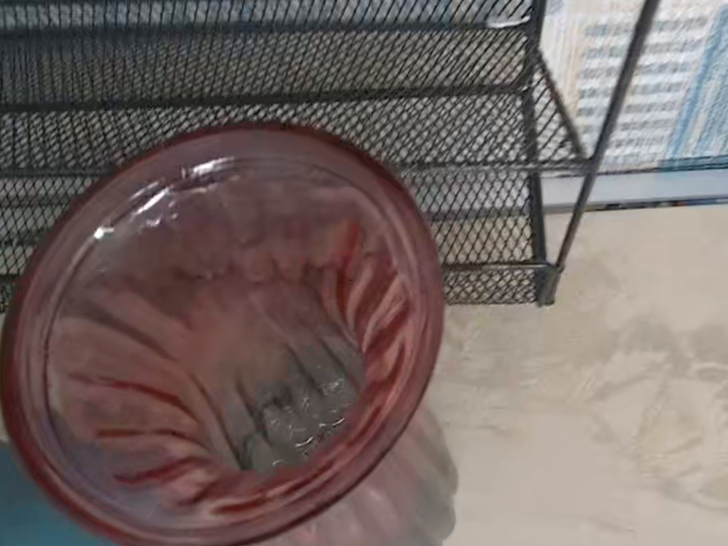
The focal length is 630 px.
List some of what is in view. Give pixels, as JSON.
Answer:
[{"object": "black shelf", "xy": [143, 50]}, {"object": "pink glass vase", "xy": [221, 334]}]

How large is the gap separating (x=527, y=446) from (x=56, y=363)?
0.241 m

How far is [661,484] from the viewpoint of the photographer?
30.3cm

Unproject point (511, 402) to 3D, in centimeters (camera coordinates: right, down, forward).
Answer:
(8.2, 6.7, 33.6)

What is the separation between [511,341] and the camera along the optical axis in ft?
1.154

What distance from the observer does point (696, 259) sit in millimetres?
358

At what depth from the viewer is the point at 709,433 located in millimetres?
311

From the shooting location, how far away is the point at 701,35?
0.309 meters

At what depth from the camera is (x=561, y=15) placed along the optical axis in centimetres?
30.3

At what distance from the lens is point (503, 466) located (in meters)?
0.321

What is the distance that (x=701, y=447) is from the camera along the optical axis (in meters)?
0.308

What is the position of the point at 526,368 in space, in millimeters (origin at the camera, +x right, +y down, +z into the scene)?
(92, 50, 343)
